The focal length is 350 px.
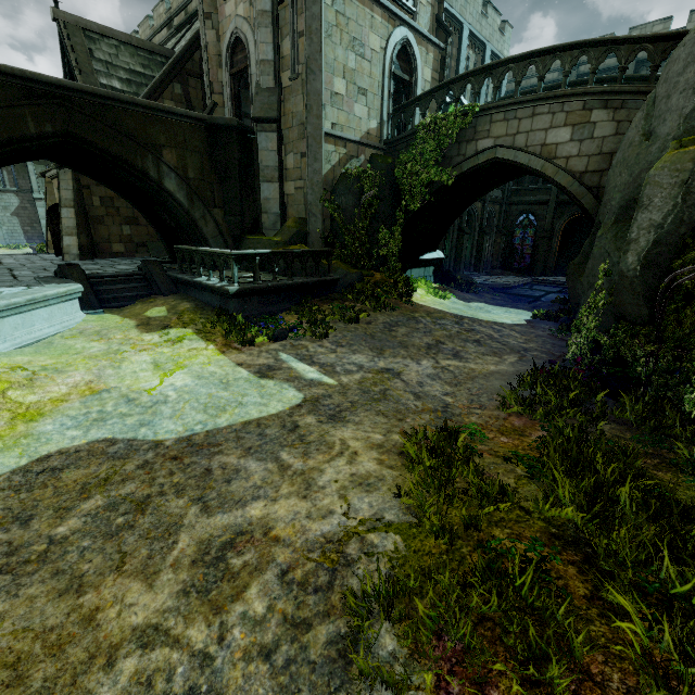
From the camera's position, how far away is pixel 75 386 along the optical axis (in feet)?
19.9

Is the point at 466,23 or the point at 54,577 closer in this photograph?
the point at 54,577

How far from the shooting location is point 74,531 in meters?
3.45

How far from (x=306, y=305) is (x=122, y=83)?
15.5m

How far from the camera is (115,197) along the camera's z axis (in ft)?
54.4

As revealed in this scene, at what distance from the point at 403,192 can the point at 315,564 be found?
44.8 feet

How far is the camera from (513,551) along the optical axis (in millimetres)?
2834

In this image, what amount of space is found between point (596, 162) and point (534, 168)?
1.59 metres

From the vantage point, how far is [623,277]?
257 inches

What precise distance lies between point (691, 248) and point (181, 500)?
850 centimetres

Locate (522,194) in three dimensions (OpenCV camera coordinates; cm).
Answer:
(1326, -1154, 2628)

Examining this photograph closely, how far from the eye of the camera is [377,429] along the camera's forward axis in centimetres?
533

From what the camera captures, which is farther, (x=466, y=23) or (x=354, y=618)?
(x=466, y=23)

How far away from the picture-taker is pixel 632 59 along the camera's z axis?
29.5ft

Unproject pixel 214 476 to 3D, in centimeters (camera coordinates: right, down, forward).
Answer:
(-163, 158, 425)

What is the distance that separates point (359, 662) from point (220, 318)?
823cm

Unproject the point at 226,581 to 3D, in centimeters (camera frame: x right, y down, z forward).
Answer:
(-104, 202, 300)

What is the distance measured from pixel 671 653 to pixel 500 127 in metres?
13.1

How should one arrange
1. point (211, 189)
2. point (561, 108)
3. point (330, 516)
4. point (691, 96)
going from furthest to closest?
1. point (211, 189)
2. point (561, 108)
3. point (691, 96)
4. point (330, 516)

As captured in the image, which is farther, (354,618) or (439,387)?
(439,387)

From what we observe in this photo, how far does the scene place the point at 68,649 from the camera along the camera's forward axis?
2.58 m

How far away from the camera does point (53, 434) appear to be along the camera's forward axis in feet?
15.6

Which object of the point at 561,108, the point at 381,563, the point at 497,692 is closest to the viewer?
the point at 497,692
